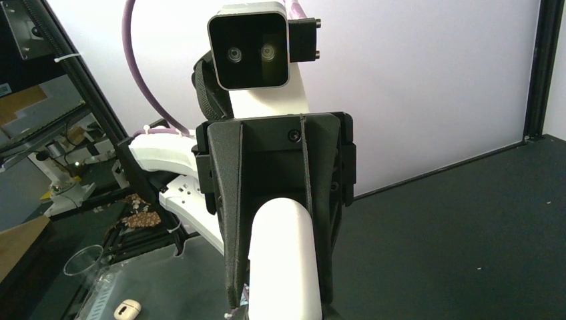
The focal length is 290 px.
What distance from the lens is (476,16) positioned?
0.65 meters

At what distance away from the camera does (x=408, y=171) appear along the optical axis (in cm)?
81.6

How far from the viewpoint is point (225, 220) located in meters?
0.13

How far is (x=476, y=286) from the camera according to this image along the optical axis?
1.545 ft

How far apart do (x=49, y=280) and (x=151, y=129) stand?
73.5 cm

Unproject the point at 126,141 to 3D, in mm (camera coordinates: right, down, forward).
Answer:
(-249, -31, 466)

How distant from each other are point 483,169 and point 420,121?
0.614 feet

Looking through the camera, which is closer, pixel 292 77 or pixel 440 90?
pixel 292 77

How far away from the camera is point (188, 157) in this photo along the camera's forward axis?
1.208 ft

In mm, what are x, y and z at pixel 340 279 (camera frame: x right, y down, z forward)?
(117, 230, 561)

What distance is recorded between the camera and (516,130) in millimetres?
802

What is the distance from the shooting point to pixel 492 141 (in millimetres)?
809

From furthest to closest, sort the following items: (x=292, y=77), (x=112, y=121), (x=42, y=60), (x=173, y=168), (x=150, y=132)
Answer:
1. (x=42, y=60)
2. (x=112, y=121)
3. (x=150, y=132)
4. (x=173, y=168)
5. (x=292, y=77)

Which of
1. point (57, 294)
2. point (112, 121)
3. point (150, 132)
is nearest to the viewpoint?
point (150, 132)

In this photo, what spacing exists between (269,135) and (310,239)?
2.98 inches

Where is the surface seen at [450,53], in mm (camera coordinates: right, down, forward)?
(402, -255, 676)

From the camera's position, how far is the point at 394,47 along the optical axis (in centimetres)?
65.3

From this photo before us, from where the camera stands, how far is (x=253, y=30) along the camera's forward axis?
150mm

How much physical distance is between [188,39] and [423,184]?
641 millimetres

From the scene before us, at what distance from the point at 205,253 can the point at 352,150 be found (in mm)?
637

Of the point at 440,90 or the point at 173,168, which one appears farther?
the point at 440,90

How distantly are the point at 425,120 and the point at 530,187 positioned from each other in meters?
0.27

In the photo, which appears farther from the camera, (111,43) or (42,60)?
(42,60)
